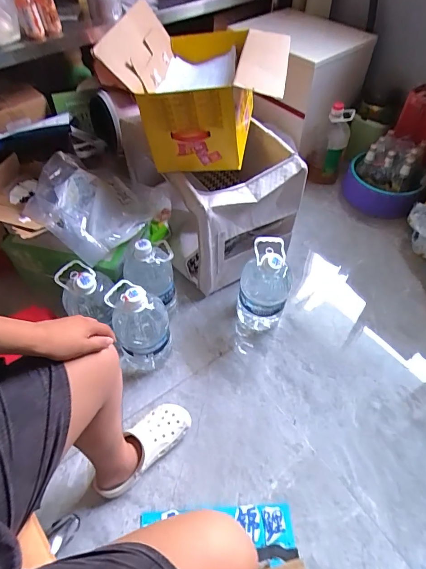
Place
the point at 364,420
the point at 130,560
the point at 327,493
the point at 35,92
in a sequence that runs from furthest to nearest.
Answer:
1. the point at 35,92
2. the point at 364,420
3. the point at 327,493
4. the point at 130,560

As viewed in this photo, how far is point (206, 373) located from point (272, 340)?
249mm

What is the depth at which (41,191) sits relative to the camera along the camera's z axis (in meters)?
1.033

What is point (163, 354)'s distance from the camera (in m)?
1.174

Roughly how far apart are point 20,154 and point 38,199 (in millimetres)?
195

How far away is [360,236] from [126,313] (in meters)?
1.083

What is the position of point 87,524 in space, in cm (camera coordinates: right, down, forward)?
(-30.8, 58.8, 88.8)

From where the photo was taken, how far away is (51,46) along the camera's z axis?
47.85 inches

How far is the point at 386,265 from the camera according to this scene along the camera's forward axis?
144.9 centimetres

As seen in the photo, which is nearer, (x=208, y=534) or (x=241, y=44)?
(x=208, y=534)

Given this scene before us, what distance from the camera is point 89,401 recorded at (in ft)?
1.952

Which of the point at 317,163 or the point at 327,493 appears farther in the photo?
the point at 317,163

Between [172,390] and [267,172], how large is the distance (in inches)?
28.70

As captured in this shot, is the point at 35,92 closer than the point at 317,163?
Yes

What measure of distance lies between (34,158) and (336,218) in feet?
3.912

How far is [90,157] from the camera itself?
55.40 inches

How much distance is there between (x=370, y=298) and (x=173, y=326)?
0.765m

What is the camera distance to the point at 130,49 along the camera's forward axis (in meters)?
1.010

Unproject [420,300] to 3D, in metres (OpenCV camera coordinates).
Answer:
(0.767, 0.058, 1.333)

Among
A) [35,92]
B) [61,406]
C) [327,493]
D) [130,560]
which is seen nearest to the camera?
[130,560]

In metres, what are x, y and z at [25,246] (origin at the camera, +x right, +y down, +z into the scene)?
(-0.587, -0.121, 1.118)

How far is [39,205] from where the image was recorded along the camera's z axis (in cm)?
98.0

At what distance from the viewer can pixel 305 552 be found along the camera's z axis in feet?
2.823
